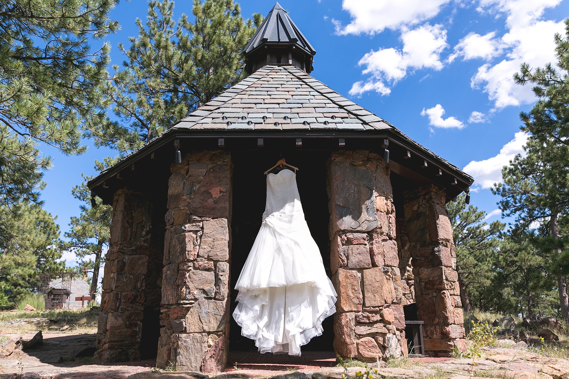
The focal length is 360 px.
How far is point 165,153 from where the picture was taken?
5332 mm

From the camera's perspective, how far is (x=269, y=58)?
351 inches

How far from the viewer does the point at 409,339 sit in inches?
238

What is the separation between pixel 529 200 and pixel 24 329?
651 inches

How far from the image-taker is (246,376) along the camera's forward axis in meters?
3.86

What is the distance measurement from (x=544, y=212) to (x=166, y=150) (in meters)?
14.3

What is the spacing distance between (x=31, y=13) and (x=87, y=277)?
24.9 m

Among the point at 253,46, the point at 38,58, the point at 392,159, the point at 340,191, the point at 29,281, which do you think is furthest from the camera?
the point at 29,281

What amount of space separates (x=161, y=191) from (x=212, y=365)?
370 centimetres

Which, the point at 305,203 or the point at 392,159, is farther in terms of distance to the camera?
the point at 305,203

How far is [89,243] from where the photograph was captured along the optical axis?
25.2 m

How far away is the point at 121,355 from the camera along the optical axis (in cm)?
578

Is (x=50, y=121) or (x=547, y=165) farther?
(x=547, y=165)

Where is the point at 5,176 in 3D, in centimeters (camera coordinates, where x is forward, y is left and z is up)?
(735, 564, 26)

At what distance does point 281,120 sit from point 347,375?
3243 mm

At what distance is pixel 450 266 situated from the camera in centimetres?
639

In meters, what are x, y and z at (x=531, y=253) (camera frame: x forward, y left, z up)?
(15.12, -10.25, -2.66)

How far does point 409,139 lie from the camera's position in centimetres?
544

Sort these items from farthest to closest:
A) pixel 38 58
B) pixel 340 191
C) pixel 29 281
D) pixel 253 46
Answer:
pixel 29 281 > pixel 253 46 > pixel 38 58 > pixel 340 191

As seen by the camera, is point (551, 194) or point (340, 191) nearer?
point (340, 191)

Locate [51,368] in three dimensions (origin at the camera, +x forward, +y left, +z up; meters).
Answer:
(4.57, 2.92, -2.25)

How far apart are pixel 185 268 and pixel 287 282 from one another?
51.4 inches

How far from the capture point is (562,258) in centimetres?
726
